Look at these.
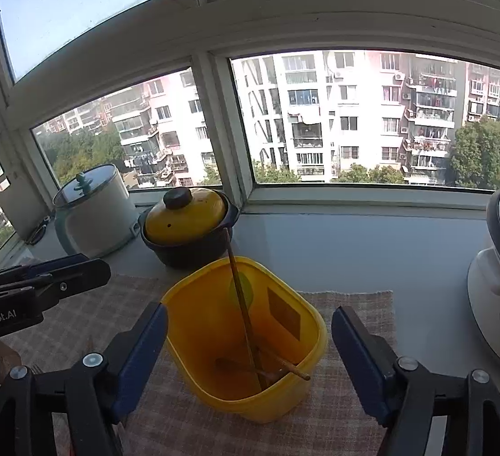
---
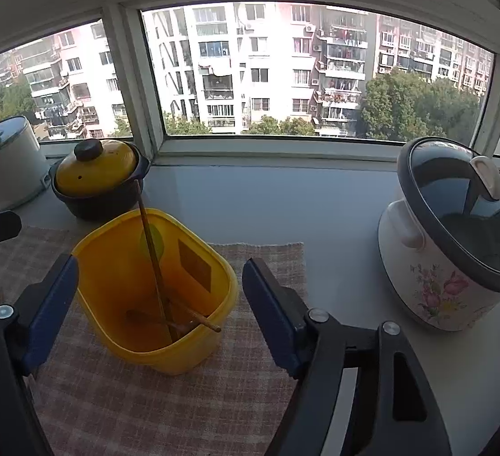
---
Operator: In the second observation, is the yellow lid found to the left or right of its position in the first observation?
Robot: left
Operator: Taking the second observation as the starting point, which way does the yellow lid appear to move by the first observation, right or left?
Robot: right
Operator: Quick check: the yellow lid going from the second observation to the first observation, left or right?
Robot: right
